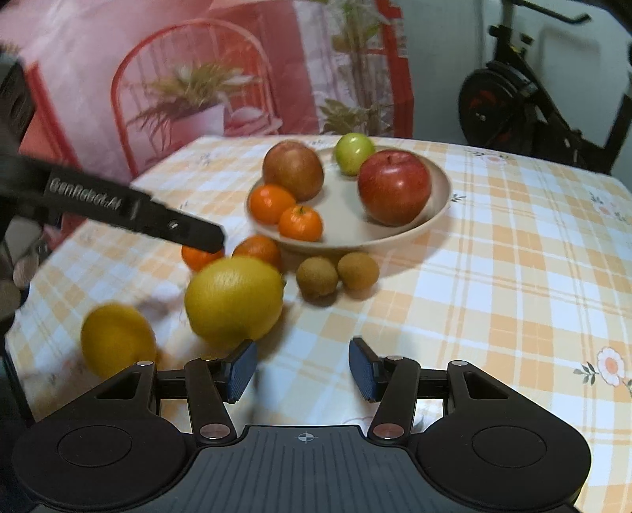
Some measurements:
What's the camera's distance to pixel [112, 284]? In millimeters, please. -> I'd estimate 273 mm.
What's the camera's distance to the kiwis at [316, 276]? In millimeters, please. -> I'd estimate 192 mm.
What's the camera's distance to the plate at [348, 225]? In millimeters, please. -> I'd estimate 253 mm.
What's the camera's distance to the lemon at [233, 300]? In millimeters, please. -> I'd estimate 141 mm.
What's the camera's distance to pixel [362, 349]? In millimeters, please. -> I'd estimate 120 mm.
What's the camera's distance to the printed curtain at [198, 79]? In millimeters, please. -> I'd estimate 565 mm.
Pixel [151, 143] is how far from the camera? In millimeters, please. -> About 611 mm from the camera.
